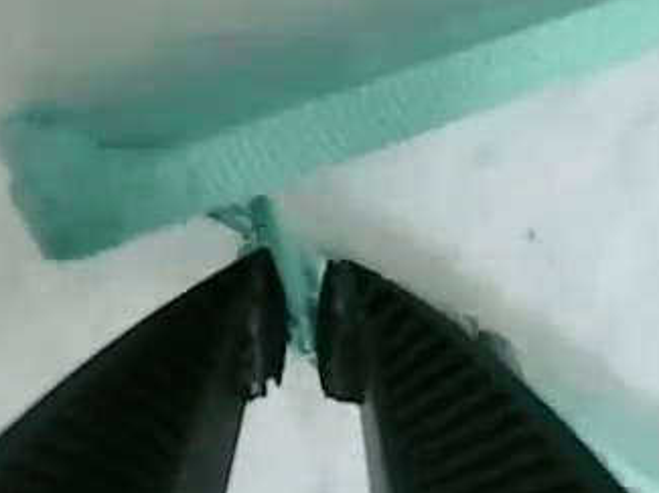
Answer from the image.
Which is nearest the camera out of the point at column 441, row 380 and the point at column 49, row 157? The point at column 441, row 380.
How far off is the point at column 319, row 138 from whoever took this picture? Approximately 145 mm.
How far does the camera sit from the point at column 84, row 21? Approximately 147 mm.
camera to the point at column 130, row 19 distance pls Approximately 147 mm.
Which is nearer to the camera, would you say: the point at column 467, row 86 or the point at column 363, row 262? The point at column 467, row 86.
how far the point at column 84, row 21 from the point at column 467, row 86 Approximately 63 mm.
